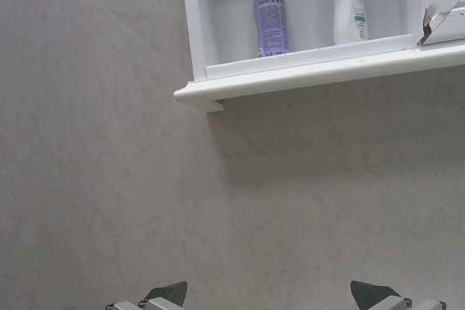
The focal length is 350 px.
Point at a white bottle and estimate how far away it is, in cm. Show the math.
Position in the image: (350, 20)
Edges: (334, 16), (365, 16)
Apparent span = 365 - 334 = 31 px
True span ~ 3.8 cm
Depth = focal length * true span / apparent span = 350 * 3.8 / 31 = 42.9 cm
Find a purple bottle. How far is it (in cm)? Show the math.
Position in the image: (269, 4)
Edges: (257, 22), (285, 20)
Apparent span = sqrt((285 - 257)**2 + (22 - 20)**2) = 28 px
True span ~ 3.7 cm
Depth = focal length * true span / apparent span = 350 * 3.7 / 28 = 46.2 cm
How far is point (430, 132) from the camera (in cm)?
49.5
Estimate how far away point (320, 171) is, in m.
0.524
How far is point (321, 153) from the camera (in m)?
0.520
